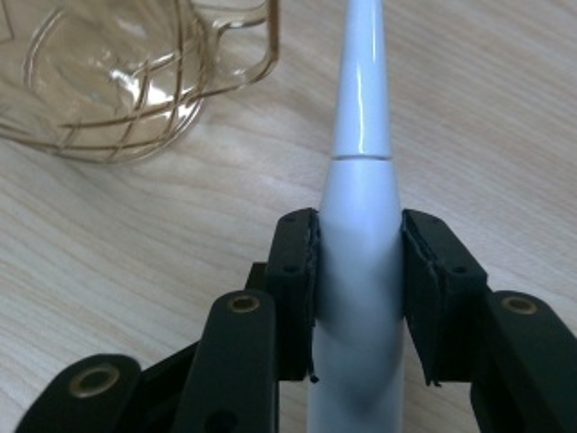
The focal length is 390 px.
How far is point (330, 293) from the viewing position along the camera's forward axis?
91mm

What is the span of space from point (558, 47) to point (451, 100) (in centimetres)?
4.3

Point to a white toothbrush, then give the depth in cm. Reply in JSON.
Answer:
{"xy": [359, 172], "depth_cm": 9.0}

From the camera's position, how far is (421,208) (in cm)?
12.9

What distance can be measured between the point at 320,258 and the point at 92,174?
0.310 ft

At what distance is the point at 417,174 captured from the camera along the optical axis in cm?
13.1

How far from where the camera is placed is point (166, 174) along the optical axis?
0.14 metres

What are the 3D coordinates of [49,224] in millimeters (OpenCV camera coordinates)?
(-83, 3, 144)

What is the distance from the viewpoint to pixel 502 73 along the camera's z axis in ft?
0.43

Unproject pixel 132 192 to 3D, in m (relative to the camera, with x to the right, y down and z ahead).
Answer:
(-0.054, -0.008, 0.142)

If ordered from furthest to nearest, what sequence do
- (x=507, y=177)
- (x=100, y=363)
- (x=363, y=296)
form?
(x=507, y=177), (x=363, y=296), (x=100, y=363)

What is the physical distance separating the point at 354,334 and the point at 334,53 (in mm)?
99

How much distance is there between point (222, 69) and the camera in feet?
0.46

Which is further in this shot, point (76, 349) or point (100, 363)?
point (76, 349)

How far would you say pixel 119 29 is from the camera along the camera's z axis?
12.2 cm

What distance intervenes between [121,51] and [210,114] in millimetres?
33

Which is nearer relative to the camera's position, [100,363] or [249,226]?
[100,363]

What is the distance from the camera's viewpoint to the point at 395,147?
133mm
